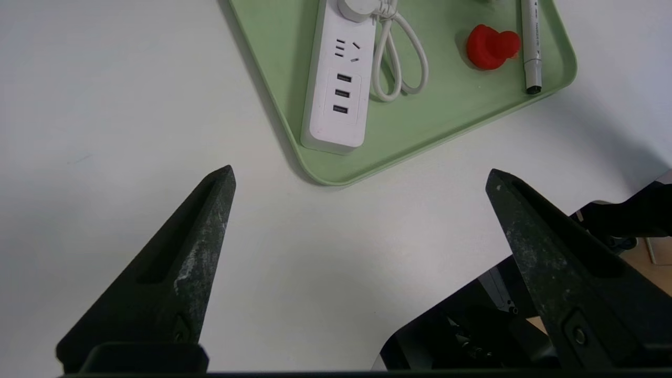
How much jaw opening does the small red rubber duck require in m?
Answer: Roughly 0.050 meters
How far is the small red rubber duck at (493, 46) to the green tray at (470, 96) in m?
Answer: Roughly 0.054 meters
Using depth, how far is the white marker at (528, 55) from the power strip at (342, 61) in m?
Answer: Roughly 0.246 meters
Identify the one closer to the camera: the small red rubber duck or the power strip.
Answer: The power strip
